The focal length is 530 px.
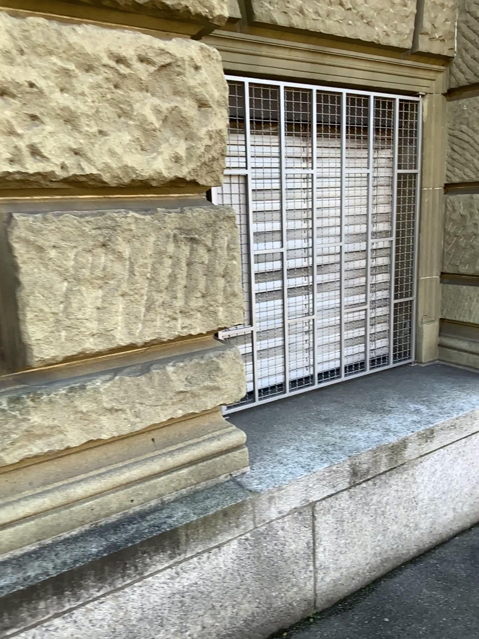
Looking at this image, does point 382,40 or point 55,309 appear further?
point 382,40

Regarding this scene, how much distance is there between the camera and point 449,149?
2.98 metres

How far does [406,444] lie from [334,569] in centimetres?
60

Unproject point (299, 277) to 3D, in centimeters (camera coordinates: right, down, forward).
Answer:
(32, -19, 281)

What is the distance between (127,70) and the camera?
154 centimetres

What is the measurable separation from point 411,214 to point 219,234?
5.59 feet

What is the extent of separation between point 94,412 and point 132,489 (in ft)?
1.11

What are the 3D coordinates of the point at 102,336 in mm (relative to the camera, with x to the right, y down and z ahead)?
(-413, 74, 1604)

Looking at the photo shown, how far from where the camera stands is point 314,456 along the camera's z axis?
2100mm

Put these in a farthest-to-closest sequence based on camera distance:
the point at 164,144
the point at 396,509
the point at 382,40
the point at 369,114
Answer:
the point at 369,114
the point at 382,40
the point at 396,509
the point at 164,144

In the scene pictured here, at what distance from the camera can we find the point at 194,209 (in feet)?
5.74

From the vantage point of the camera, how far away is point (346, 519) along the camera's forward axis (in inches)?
85.5

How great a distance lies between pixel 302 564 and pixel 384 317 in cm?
157

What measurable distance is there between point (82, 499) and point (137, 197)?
3.18ft

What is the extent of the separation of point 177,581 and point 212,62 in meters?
1.70

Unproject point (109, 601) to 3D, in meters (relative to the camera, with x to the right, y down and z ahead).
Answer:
(-0.39, 0.88, 1.61)

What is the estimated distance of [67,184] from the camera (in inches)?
62.2

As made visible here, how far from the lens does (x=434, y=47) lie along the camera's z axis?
9.14ft

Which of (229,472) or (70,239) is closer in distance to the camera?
(70,239)

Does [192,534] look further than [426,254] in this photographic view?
No

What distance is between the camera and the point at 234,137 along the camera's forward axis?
230 centimetres

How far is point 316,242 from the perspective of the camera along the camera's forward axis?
112 inches

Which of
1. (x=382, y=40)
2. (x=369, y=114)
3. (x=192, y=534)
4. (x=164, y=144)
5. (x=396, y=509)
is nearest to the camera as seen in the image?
(x=164, y=144)
